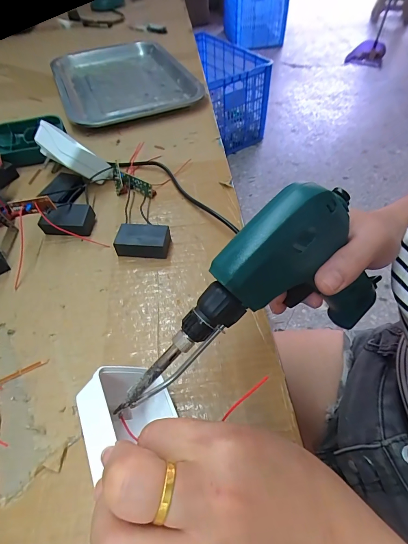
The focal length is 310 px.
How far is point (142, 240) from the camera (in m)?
0.291
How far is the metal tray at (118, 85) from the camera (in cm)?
52.9
